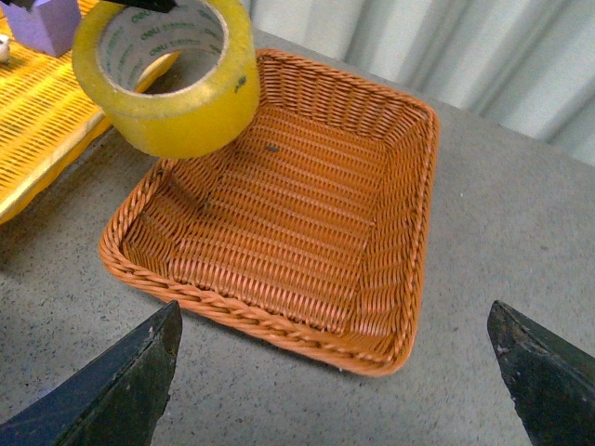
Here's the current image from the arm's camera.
> Lateral offset direction of the brown basket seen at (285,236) relative to the TCP: left or right? Reply in plain English.
Easy: left.
> Tell me the sideways distance I'd have to cover to line up with the tape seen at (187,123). Reply in plain English.
My estimate is 7.5 cm left.
> Work out whether, in its camera frame, the gripper shifts up or down to point straight at the tape. Reply in plain English.
It's up.
